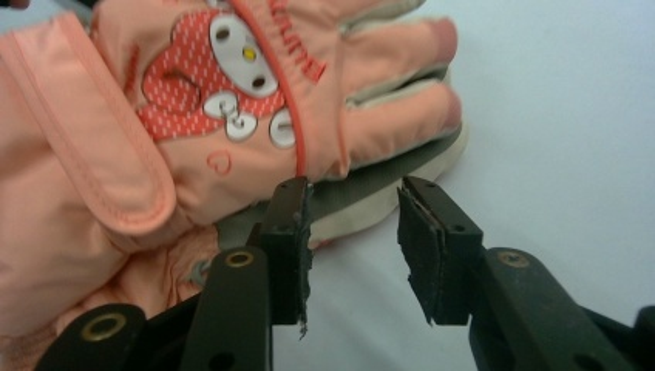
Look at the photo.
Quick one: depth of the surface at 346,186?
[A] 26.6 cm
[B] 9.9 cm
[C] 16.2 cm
C
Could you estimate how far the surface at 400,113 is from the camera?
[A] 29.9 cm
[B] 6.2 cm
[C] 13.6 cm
C
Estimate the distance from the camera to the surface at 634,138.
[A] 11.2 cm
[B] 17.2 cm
B
